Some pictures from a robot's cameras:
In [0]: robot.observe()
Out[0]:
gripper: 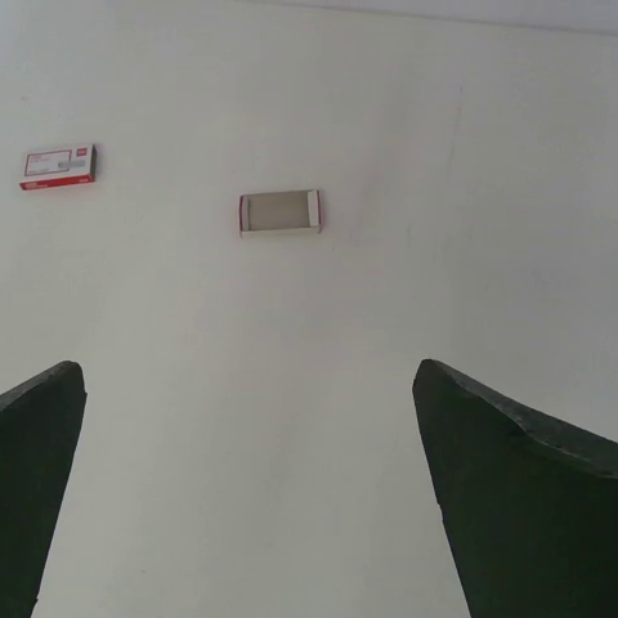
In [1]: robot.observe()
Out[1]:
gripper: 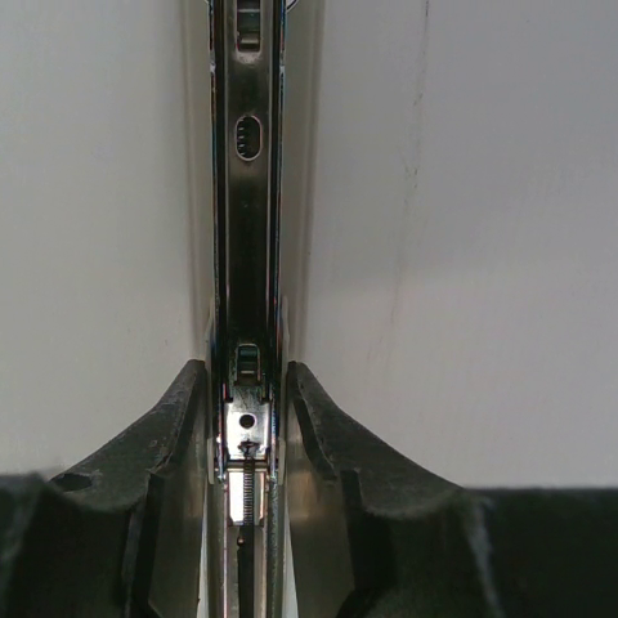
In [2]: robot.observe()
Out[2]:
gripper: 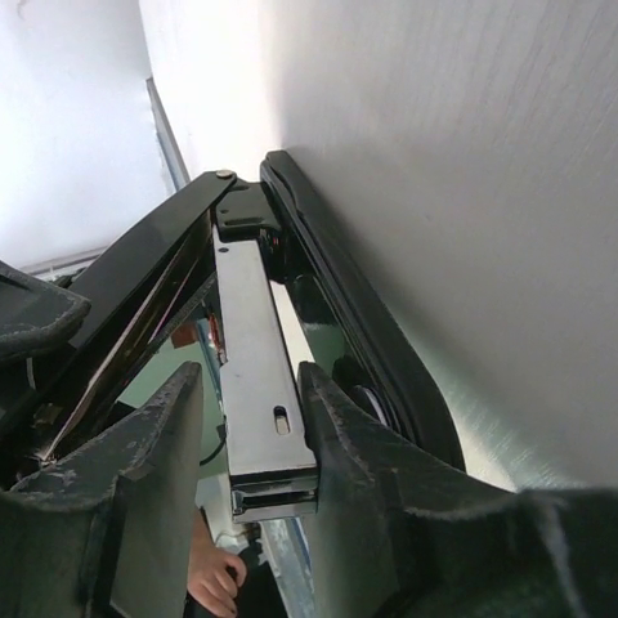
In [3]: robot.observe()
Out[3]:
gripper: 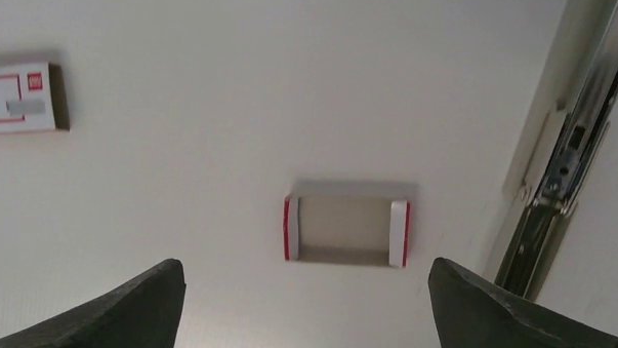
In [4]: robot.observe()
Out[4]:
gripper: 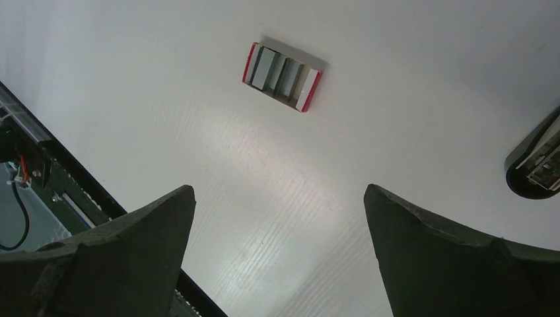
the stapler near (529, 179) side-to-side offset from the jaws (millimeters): 150 to the right
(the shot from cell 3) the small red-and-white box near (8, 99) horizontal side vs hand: left
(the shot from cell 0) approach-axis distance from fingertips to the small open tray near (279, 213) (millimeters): 279
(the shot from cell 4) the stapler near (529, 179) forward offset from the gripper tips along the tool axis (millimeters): 14
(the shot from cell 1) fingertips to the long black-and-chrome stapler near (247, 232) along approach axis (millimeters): 14
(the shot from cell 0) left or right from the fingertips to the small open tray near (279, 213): right
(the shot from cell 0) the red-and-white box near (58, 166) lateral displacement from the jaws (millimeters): 176 to the left
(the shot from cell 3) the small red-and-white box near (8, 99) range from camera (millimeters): 258
